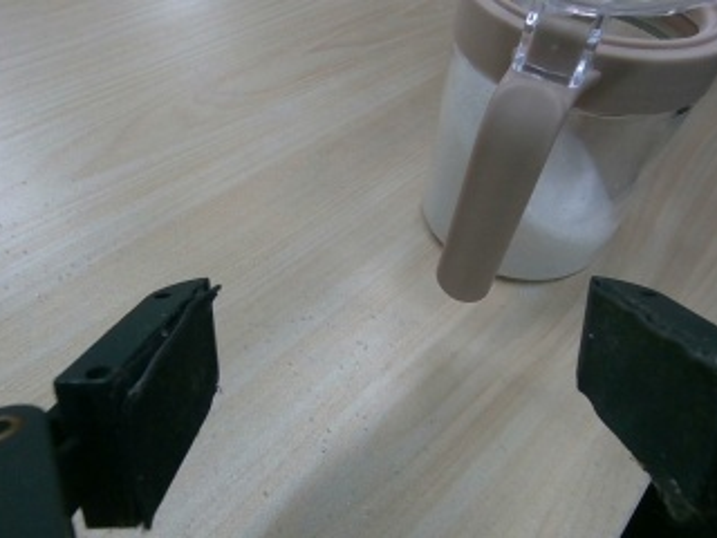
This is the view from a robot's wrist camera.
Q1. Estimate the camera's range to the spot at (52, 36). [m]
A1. Close to 0.288 metres.

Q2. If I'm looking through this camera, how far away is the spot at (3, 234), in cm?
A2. Maybe 19.1 centimetres.

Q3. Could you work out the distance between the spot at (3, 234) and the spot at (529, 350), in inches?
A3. Approximately 8.1 inches.

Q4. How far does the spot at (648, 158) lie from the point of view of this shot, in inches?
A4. 6.0 inches from the camera.

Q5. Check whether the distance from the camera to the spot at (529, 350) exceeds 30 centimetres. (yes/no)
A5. no

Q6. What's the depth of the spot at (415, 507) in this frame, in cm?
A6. It's about 13.8 centimetres away.

